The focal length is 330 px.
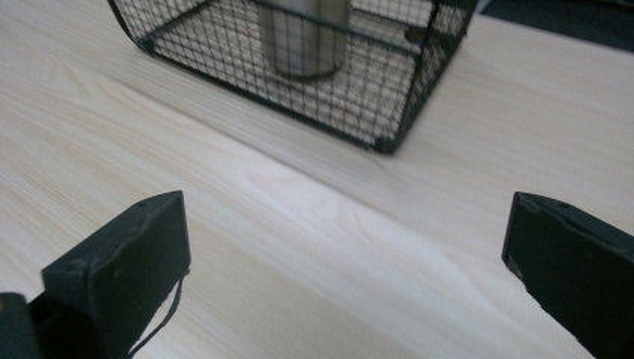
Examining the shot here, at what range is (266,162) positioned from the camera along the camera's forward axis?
0.273 m

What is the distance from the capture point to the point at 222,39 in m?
0.383

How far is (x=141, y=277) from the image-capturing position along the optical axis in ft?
0.217

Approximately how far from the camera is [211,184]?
0.853 ft

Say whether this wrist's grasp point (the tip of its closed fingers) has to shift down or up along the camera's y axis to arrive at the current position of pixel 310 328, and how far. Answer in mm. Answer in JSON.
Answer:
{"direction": "down", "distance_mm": 84}

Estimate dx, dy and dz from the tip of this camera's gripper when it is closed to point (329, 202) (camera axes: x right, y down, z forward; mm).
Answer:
(1, 11, 137)

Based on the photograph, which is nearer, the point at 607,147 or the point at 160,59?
the point at 607,147

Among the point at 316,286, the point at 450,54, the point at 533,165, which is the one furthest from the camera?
the point at 450,54

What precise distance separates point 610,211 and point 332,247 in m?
0.212

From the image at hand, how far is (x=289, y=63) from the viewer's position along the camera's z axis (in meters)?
0.311

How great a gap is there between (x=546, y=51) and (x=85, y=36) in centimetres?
53.9

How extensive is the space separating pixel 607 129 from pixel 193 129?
37.7cm

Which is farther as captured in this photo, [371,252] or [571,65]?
[571,65]

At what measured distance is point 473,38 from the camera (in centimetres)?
38.0

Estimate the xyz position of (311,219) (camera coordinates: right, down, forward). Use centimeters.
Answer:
(-0.3, 3.0, 24.1)

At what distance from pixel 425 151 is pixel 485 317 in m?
0.135

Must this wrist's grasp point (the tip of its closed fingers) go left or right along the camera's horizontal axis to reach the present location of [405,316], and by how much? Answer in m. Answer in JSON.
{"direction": "right", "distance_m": 0.047}

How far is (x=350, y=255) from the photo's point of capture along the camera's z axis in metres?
0.225

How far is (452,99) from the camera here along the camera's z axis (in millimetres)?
318

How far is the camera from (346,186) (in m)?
0.258

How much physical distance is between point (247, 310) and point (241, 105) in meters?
0.191

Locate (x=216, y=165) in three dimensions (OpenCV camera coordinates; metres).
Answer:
(-0.084, -0.012, 0.271)

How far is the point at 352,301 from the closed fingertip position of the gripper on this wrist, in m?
0.119

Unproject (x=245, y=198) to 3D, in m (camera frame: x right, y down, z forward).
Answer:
(-0.055, 0.015, 0.252)

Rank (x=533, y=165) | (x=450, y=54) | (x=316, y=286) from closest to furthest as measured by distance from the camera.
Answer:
(x=316, y=286), (x=533, y=165), (x=450, y=54)

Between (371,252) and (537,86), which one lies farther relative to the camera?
(537,86)
